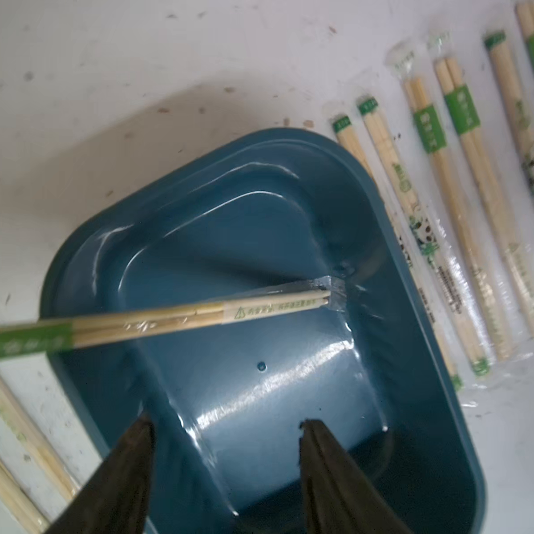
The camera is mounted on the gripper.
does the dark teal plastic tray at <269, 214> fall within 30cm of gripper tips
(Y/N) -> Y
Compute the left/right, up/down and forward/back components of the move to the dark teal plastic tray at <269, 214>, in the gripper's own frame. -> right 2.7cm, up 2.8cm, forward 12.3cm
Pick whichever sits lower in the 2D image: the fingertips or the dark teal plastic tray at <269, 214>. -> the fingertips
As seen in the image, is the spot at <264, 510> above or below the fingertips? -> below
